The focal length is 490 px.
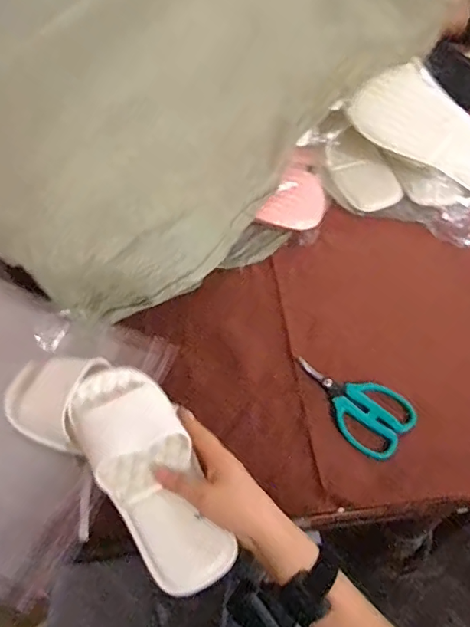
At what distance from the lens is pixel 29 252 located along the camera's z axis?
0.574 m

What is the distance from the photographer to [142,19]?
0.633 meters

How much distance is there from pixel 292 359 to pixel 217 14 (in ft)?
1.532

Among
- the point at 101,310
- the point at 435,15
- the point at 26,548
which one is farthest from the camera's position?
the point at 435,15

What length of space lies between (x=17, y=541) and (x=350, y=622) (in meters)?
0.334

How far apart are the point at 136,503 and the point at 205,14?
23.83 inches

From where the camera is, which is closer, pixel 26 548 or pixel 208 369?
pixel 26 548

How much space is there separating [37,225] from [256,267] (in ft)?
0.972

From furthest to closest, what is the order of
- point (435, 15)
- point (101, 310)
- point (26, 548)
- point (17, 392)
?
1. point (435, 15)
2. point (101, 310)
3. point (17, 392)
4. point (26, 548)

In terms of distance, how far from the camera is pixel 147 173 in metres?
0.627

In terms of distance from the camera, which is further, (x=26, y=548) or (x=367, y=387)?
(x=367, y=387)

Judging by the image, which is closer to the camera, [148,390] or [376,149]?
[148,390]

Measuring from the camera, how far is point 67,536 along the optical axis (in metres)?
0.489

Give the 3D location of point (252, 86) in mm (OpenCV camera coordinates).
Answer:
(25, -319, 682)

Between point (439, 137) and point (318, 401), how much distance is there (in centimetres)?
45.6

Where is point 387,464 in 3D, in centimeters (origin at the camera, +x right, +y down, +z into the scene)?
(16.6, 16.4, 52.8)

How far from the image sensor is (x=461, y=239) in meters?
0.709

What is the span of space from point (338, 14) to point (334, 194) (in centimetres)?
25.0

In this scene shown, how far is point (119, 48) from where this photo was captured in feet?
2.067

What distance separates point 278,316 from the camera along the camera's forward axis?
0.652m

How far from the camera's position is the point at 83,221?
57.7 centimetres

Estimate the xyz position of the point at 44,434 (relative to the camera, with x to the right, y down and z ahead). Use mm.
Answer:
(-203, 129, 518)

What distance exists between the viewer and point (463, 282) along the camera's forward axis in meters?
0.693
